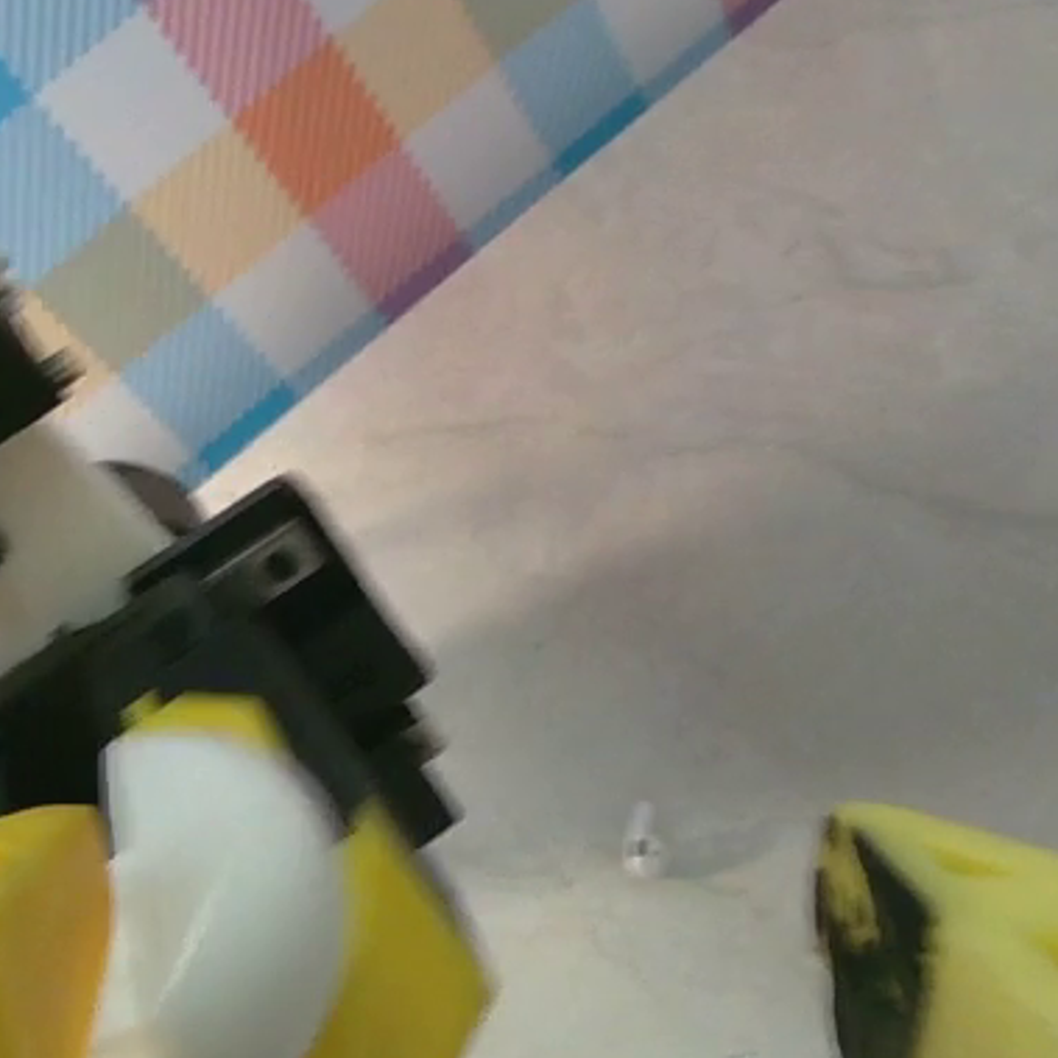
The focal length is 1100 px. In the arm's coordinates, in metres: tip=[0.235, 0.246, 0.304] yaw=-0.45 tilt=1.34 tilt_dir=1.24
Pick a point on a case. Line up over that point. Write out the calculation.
Case: at (221, 922)
Going straight down, the gripper lands: below the image
Error right in the image ≈ -0.025 m
Error up in the image ≈ 0.000 m
Image right, in the arm's axes = (cos(yaw), sin(yaw)) = (cos(-0.45), sin(-0.45)) = (0.900, -0.435)
Image up, in the arm's axes = (-sin(yaw), cos(yaw)) = (0.435, 0.900)
Move = error right × image right + error up × image up = -0.025 × (0.900, -0.435) + 0.000 × (0.435, 0.900) = (-0.023, 0.011) m
Target = tip + move = (0.235, 0.246) + (-0.023, 0.011) = (0.212, 0.257) m
Distance to move = √((-0.023)² + 0.011²) = 0.025 m
Lined up already (within 0.02 m)? 0.025 ≥ 0.02, so no
